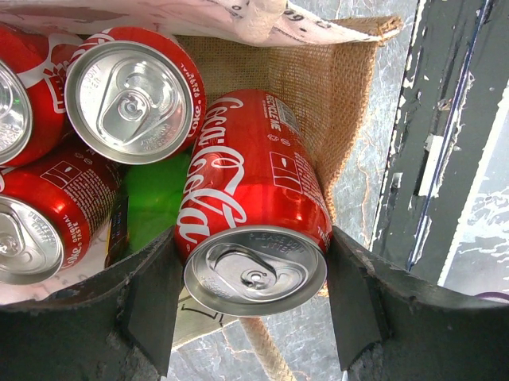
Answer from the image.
Tell me if the red cola can at (253,229) is wider than 9.3 centimeters. Format: JSON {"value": false}
If you stretched a string from the red Coca-Cola can at (34,55) straight to the red cola can at (253,229), how long would it be (centimeters)? Roughly is fine. Format: JSON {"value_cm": 12}
please estimate depth for the red cola can at (253,229)
Report lengths in centimeters. Roughly is fine. Format: JSON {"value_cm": 10}
Report the depth value at the red Coca-Cola can at (34,55). Report lengths in centimeters. Roughly is fine. Format: JSON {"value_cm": 13}
